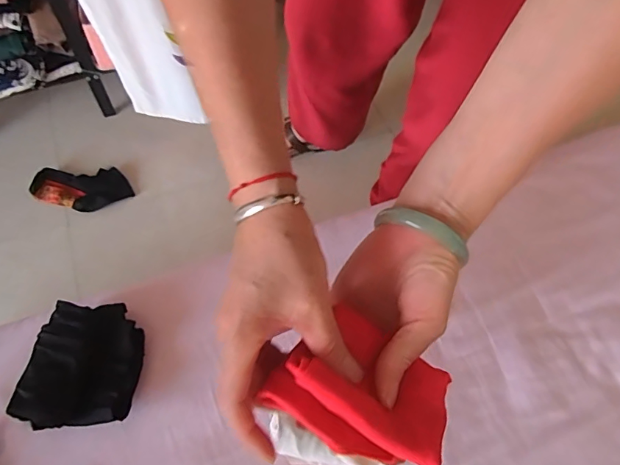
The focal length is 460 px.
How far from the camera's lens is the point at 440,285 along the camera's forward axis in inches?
11.60

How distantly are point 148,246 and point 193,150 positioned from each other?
260 millimetres

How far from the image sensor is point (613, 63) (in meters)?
0.268

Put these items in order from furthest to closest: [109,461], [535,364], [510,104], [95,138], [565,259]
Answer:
1. [95,138]
2. [565,259]
3. [535,364]
4. [109,461]
5. [510,104]

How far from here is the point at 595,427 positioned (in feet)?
1.337

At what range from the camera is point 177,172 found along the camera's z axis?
3.552 ft

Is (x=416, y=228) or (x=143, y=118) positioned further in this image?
(x=143, y=118)

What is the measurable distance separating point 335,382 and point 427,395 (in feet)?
0.207

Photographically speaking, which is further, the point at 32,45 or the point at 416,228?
the point at 32,45

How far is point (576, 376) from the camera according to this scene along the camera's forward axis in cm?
42.9

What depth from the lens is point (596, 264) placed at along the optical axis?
482mm

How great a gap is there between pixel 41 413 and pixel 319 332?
9.94 inches

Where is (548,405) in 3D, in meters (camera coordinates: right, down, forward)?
(0.210, 0.153, 0.415)

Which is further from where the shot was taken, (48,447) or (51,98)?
(51,98)

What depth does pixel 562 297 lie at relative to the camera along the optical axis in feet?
1.533

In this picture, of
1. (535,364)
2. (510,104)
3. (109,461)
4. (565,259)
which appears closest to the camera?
(510,104)

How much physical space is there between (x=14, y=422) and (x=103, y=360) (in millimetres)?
91

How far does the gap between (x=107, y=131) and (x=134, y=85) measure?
0.652ft

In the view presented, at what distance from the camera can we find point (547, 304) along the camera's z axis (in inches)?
18.14

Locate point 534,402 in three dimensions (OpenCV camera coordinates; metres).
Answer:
(0.198, 0.150, 0.415)

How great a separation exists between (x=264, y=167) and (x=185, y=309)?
0.730 feet

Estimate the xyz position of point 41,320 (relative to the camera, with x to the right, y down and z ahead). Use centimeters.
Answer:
(-26.7, 8.7, 44.5)

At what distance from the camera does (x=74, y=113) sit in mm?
1120
